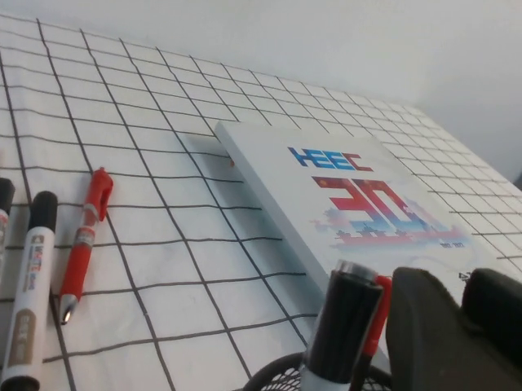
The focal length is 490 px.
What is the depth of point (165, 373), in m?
0.260
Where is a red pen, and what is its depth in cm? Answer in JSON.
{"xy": [100, 187], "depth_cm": 34.8}
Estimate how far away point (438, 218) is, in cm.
47.7
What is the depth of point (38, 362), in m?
0.225
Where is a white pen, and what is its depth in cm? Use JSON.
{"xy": [24, 352], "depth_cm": 22.4}
